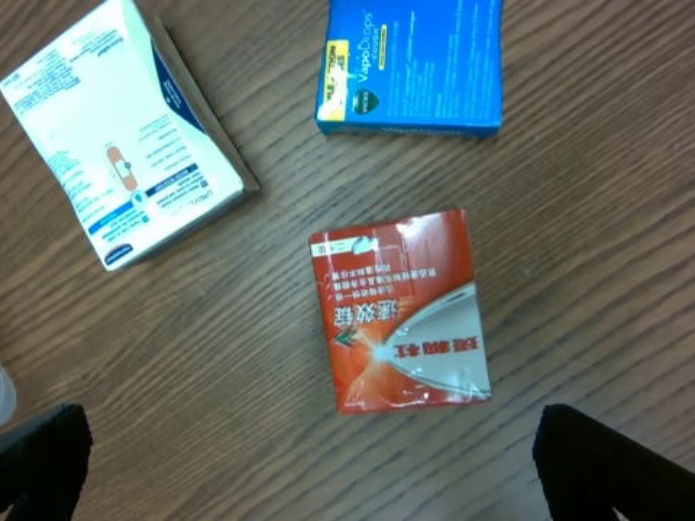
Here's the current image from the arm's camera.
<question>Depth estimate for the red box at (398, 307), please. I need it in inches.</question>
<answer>Roughly 8.5 inches.</answer>
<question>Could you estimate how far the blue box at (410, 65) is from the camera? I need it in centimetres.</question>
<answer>Roughly 20.7 centimetres.</answer>
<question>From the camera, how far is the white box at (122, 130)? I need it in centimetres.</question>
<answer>Roughly 21.1 centimetres.</answer>
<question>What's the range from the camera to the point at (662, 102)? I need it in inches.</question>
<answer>Roughly 9.0 inches.</answer>
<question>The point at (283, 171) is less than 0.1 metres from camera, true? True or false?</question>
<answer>False.</answer>
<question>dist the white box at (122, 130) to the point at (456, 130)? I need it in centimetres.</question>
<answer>Roughly 15.5 centimetres.</answer>
